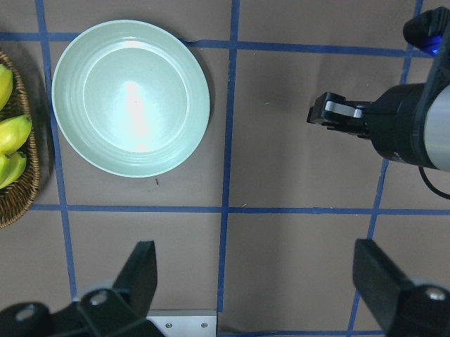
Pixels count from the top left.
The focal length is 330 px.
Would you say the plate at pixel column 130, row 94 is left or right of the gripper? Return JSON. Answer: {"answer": "left"}
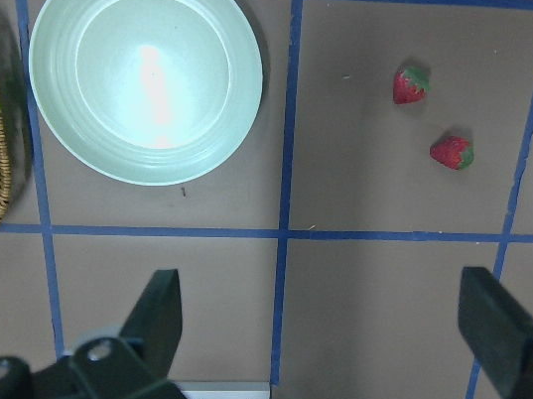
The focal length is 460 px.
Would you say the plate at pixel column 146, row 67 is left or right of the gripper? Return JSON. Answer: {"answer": "left"}
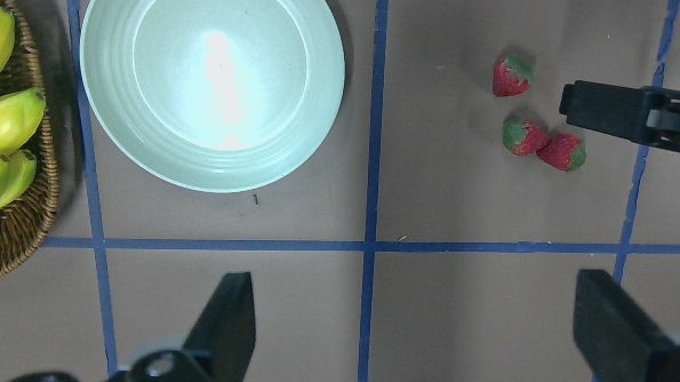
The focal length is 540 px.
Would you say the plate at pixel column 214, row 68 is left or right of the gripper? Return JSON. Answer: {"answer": "left"}
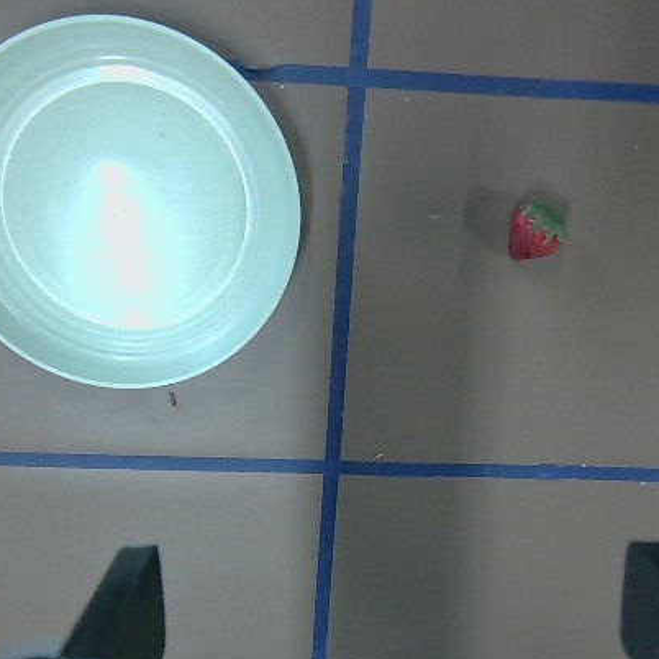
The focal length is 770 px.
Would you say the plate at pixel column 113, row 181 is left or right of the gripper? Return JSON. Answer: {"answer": "left"}
